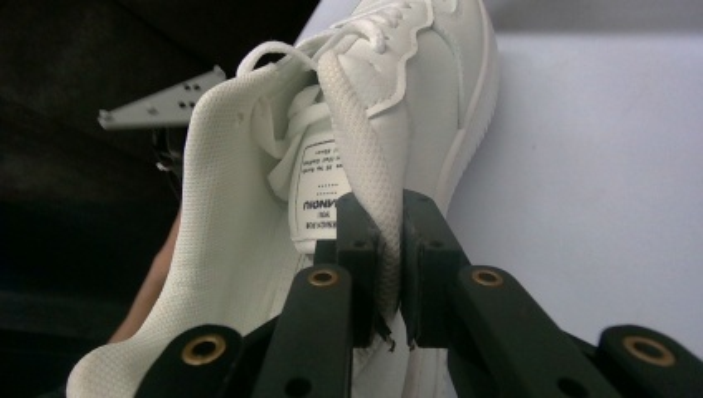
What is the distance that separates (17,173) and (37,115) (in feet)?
0.547

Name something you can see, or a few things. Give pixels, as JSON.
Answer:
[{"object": "tongue label", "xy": [320, 194]}]

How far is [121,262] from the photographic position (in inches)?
47.61

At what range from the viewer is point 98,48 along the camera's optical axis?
958 millimetres

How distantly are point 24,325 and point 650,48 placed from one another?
1587 millimetres

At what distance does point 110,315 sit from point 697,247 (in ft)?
5.102

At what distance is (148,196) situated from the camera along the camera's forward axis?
1.166 meters

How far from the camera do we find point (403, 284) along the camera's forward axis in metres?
0.091

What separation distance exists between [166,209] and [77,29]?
0.565m

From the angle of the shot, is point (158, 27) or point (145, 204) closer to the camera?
point (158, 27)

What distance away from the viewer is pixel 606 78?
0.190m

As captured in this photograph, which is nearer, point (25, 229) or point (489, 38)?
point (489, 38)

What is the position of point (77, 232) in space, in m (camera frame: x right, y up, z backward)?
(-0.837, -0.105, -1.094)

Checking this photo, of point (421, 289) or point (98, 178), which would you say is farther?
point (98, 178)

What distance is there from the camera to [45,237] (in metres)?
1.053

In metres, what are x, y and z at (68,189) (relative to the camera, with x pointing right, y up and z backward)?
(-0.816, 0.025, -1.035)

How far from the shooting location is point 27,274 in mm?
1067

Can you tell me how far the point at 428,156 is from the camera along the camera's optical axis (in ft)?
0.479
